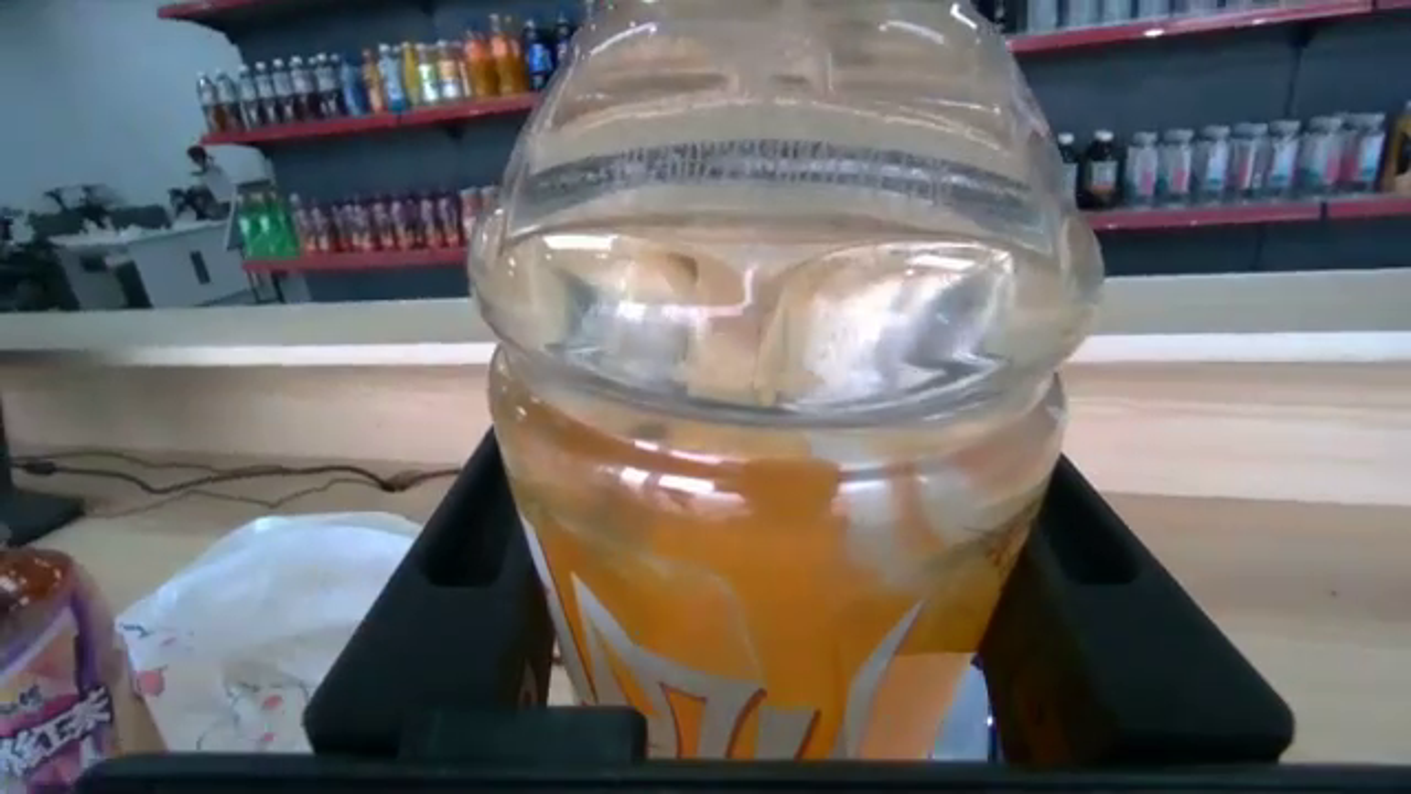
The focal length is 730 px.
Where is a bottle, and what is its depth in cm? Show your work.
Position in the image: (1099, 157)
Edge pixels: (1100, 131), (1100, 208)
Span in pixels = 208 - 131 = 77 px
True span ≈ 17.9 cm
Distance = focal length × true span / span in pixels = 730 × 17.9 / 77 = 169.7 cm
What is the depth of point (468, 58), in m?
2.039
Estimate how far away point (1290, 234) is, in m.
1.701
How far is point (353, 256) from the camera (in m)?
2.267
